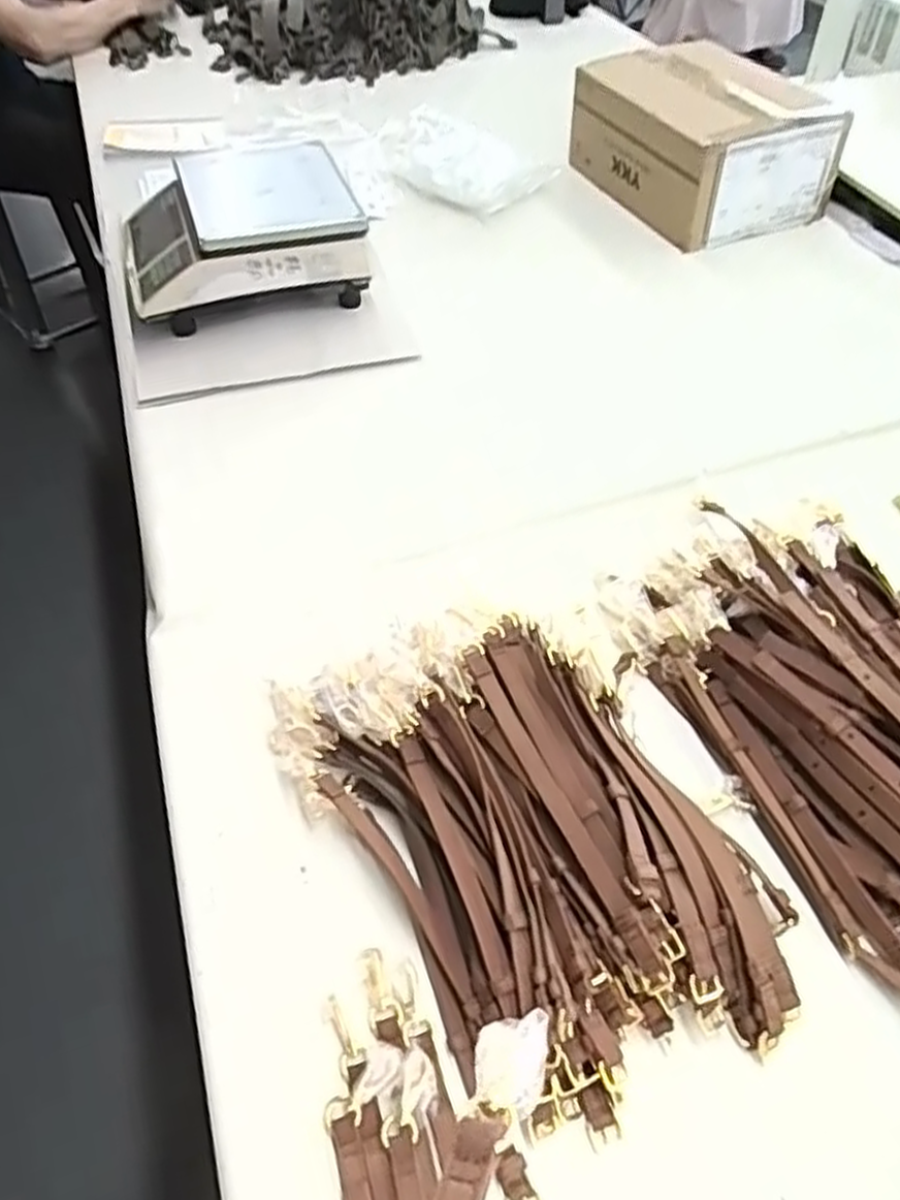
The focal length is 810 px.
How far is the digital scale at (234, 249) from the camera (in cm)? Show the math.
Edges: (123, 237), (367, 237)
True span ≈ 33.2 cm
Span in pixels = 367 - 123 = 244 px
Distance from the camera = focal length * true span / span in pixels = 810 * 33.2 / 244 = 110.2 cm
